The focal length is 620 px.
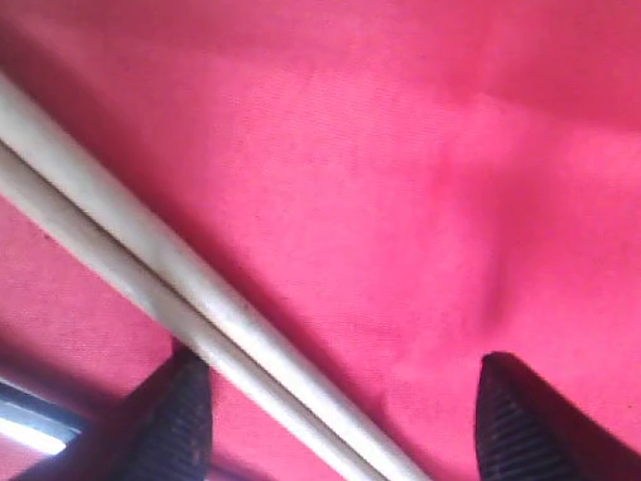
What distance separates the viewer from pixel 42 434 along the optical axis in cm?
11.4

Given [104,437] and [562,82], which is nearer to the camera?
[104,437]

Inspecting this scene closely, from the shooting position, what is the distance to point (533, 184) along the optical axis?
118 millimetres

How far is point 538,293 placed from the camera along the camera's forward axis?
132 mm

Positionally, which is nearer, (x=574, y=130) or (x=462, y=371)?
(x=574, y=130)

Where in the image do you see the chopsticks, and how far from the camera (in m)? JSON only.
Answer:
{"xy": [130, 249], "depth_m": 0.102}

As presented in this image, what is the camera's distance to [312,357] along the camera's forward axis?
0.125 meters

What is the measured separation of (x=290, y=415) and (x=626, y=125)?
8.6 cm

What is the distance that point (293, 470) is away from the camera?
136mm

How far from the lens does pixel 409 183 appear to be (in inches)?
4.40

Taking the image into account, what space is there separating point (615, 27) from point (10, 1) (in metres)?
0.095

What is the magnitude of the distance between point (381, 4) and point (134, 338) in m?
0.070

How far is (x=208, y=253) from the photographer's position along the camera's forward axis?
0.108m

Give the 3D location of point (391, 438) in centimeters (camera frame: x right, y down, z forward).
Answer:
(1.6, 4.4, 14.1)

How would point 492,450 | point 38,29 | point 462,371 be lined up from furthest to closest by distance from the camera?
point 462,371 → point 492,450 → point 38,29

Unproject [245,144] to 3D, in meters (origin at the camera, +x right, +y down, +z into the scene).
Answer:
(-0.012, -0.016, 0.101)

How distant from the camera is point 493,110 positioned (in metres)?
0.109

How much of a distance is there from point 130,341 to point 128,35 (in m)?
0.052
